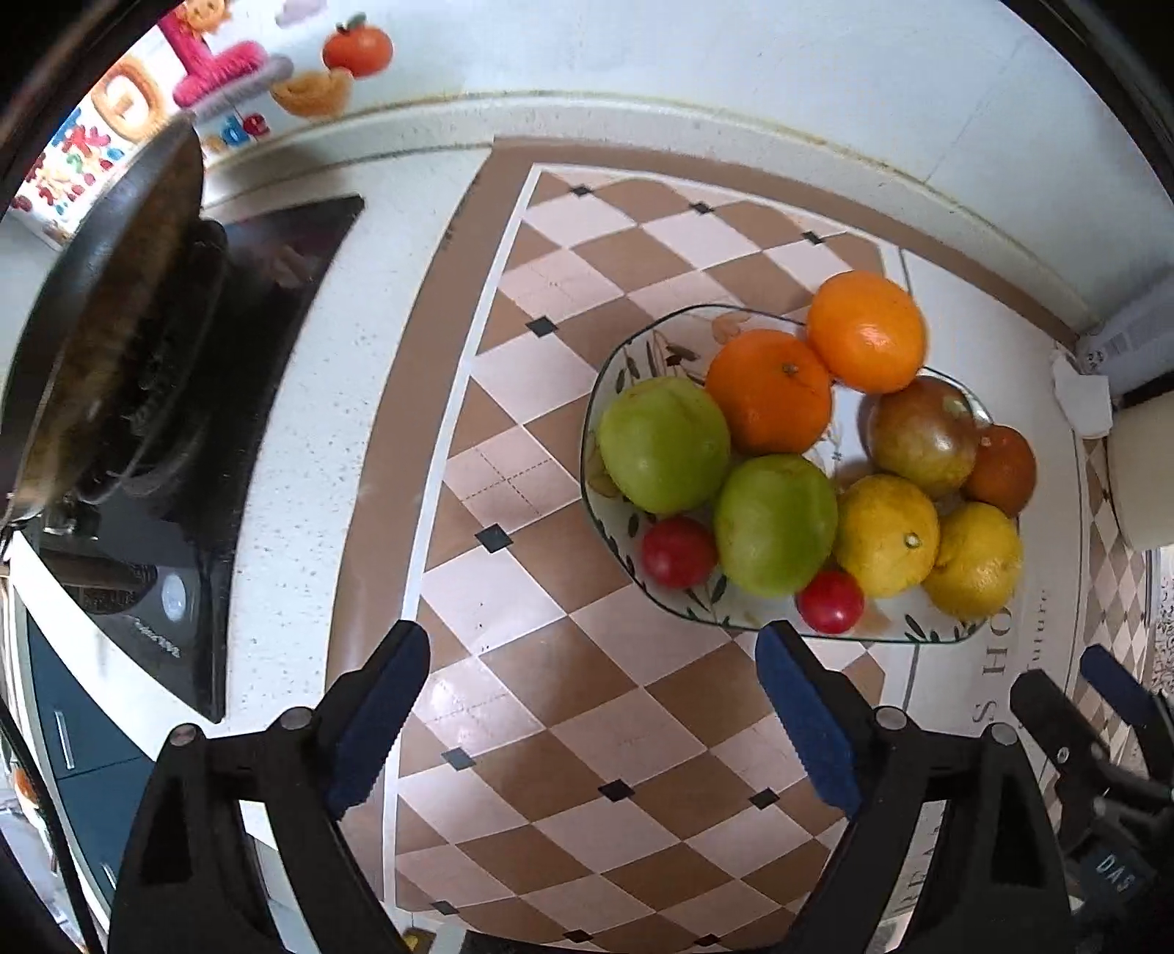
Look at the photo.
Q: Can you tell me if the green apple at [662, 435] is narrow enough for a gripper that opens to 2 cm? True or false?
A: False
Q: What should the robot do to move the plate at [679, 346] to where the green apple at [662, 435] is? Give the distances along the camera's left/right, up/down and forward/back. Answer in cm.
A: Left by 1.9 cm, down by 5.4 cm, back by 5.3 cm
